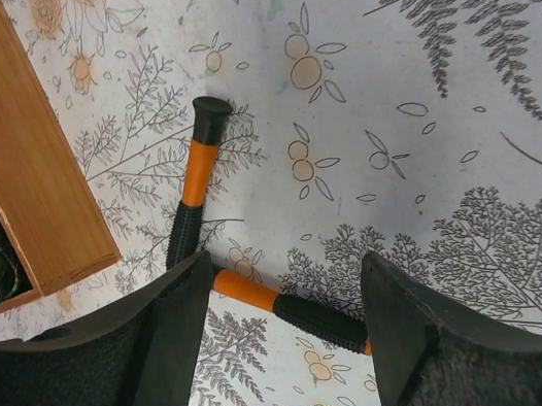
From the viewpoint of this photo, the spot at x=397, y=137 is 13.7 cm away.
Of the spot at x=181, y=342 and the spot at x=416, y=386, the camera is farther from the spot at x=181, y=342.
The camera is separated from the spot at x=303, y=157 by 15.9 cm.
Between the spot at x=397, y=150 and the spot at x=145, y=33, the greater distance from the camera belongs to the spot at x=145, y=33.
